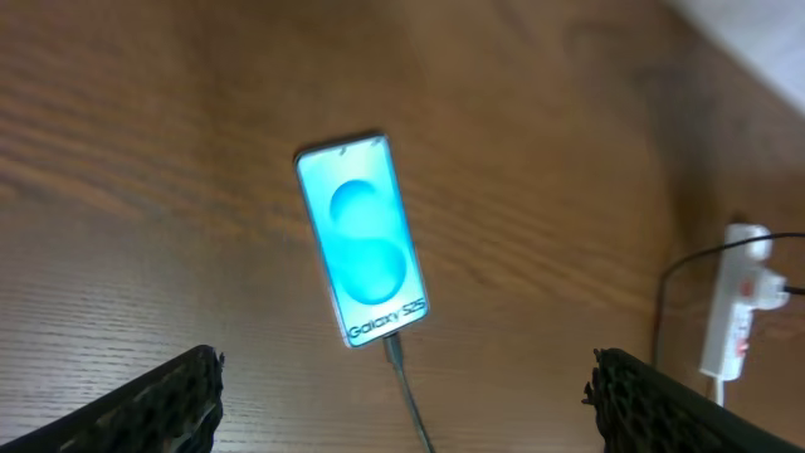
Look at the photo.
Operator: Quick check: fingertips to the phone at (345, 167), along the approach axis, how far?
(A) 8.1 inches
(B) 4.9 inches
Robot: A
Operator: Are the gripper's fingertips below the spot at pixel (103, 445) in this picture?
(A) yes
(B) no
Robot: B
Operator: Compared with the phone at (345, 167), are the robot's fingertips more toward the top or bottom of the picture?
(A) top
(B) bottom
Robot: B
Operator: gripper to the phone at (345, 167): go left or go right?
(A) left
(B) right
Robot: A
